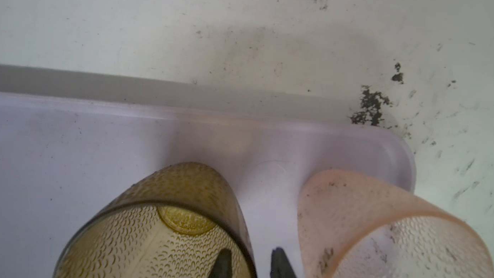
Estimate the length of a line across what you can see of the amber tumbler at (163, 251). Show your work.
Real size ≈ 6.5 cm
Endpoints: (62, 252), (252, 251)
Apparent size = √((252 - 62)² + (252 - 251)²) = 190 px
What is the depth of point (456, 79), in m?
0.17
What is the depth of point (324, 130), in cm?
16.2
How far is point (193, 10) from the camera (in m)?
0.15
